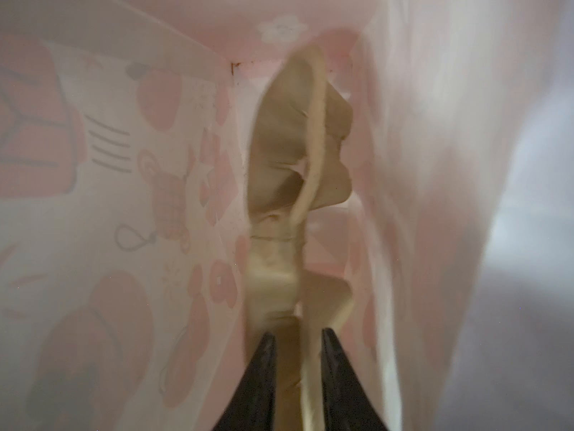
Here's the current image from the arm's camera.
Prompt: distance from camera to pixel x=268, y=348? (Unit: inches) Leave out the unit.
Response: 3.4

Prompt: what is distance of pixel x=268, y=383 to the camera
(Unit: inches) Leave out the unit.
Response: 3.0

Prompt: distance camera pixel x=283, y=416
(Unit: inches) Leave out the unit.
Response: 3.8

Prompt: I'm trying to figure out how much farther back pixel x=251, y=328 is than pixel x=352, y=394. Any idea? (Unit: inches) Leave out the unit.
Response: 1.4

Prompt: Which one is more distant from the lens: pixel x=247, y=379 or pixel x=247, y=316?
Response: pixel x=247, y=316

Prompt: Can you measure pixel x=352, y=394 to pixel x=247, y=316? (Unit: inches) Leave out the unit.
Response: 1.9

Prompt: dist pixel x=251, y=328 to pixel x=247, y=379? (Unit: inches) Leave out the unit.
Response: 1.1

